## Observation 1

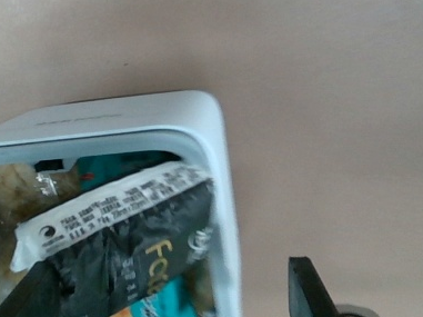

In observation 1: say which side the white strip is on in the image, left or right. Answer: Left
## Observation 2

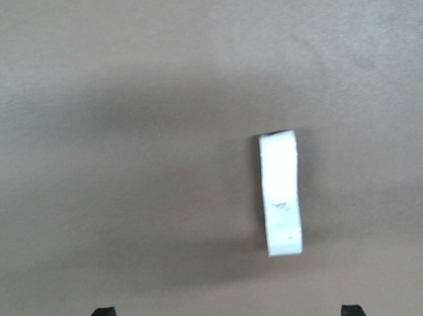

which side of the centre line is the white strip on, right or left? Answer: Right
